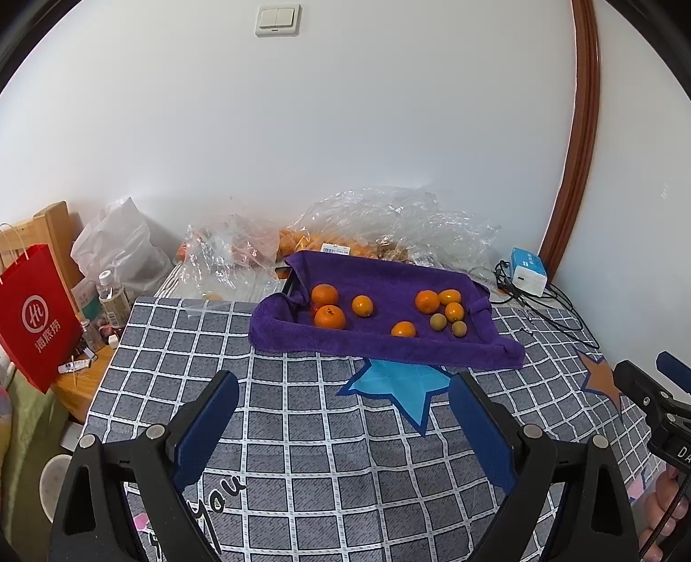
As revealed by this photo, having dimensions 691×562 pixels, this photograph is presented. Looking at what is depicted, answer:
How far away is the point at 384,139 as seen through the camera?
53.2cm

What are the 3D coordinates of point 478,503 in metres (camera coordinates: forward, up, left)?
(0.183, -0.218, -0.134)

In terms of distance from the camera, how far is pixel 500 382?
32.8 cm

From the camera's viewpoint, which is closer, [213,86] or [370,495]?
[370,495]

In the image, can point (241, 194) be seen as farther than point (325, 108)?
Yes

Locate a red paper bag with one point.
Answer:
[30, 313]

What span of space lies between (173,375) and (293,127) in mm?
504

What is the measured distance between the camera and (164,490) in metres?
0.04

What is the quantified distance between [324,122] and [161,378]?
0.54 meters

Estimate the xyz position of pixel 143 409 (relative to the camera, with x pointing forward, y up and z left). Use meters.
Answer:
(0.221, -0.139, 0.226)

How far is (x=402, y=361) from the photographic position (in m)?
0.34

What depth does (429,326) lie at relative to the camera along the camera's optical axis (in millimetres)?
408

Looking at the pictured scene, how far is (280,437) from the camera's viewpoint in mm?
238

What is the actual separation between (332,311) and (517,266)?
464 millimetres

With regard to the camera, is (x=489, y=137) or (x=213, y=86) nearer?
(x=213, y=86)

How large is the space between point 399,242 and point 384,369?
0.30m

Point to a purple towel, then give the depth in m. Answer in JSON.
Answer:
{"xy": [384, 344], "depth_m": 0.335}

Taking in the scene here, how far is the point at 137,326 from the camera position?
0.32 m

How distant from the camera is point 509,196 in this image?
603mm
